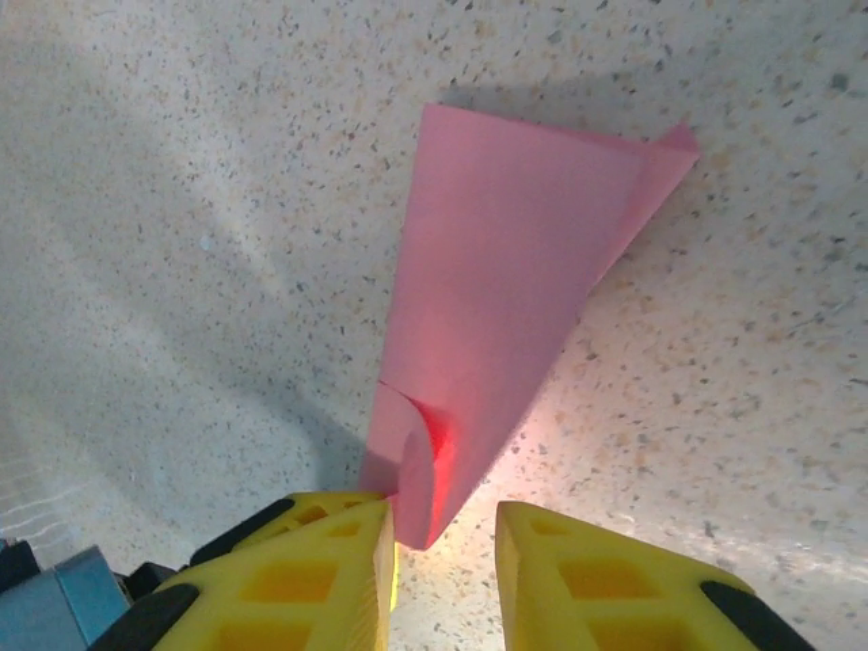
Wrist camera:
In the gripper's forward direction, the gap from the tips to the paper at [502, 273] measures 9.2 centimeters.
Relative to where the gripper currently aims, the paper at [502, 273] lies 1.9 centimeters right and 1.4 centimeters up.
